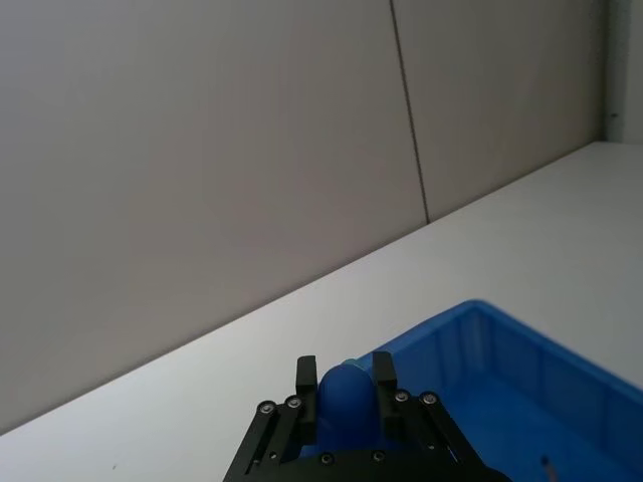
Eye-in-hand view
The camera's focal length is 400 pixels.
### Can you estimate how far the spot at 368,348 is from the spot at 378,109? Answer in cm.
~33 cm.

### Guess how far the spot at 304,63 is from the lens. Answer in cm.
~49 cm.

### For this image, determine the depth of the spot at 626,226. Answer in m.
~0.50 m.

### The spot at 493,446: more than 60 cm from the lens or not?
No.

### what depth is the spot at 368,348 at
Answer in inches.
~16 in.

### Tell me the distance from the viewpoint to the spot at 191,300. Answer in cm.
~51 cm.

